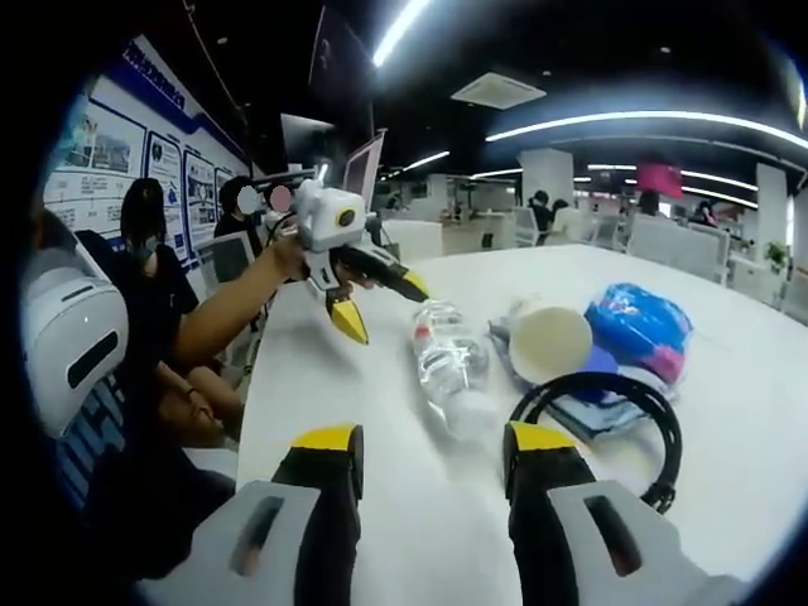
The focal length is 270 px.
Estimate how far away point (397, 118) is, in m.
3.717
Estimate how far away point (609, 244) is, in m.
2.408
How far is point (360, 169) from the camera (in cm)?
75.0
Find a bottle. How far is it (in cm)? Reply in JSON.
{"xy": [452, 354], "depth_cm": 19.2}
